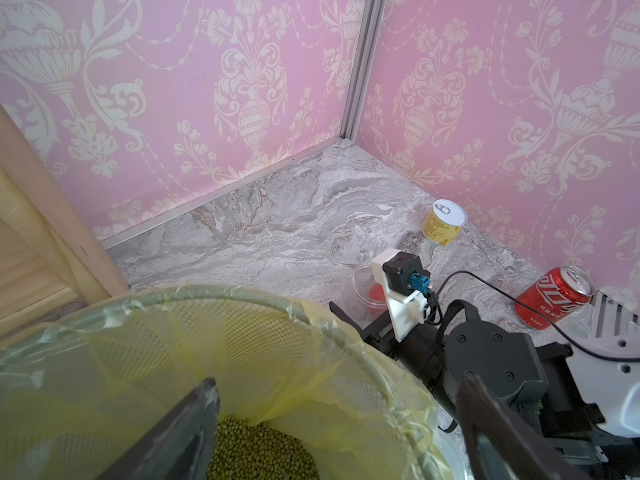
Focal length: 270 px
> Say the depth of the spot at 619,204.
46.3 cm
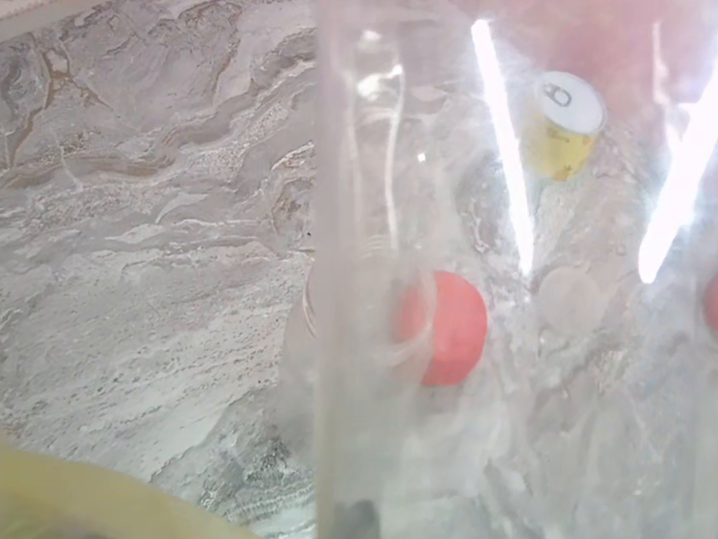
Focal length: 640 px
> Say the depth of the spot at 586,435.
6.5 cm
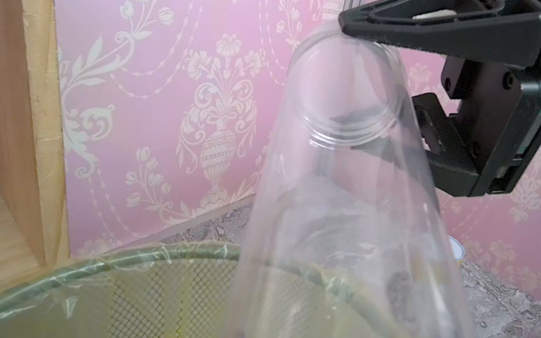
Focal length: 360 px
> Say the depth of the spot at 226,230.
71.9 cm
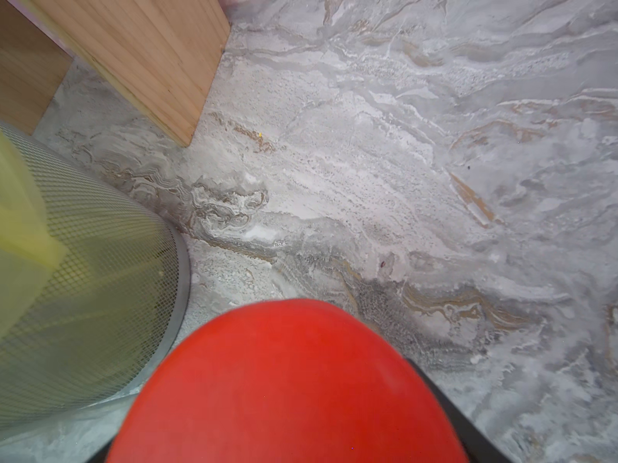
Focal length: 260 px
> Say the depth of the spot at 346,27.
32.0 cm
